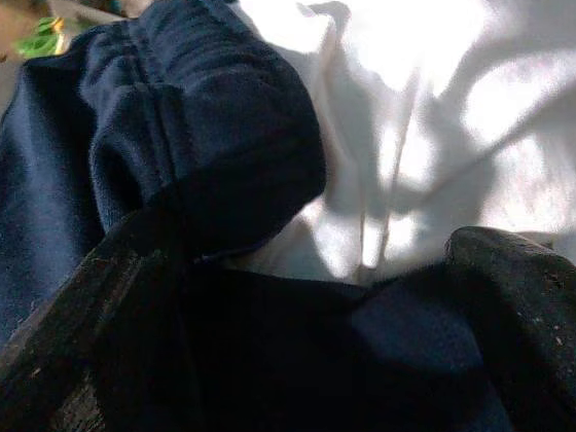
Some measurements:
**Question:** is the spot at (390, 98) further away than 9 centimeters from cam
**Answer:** Yes

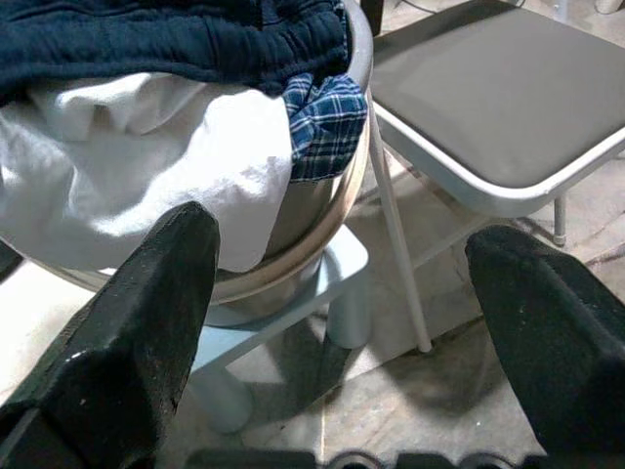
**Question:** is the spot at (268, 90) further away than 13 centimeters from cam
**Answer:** Yes

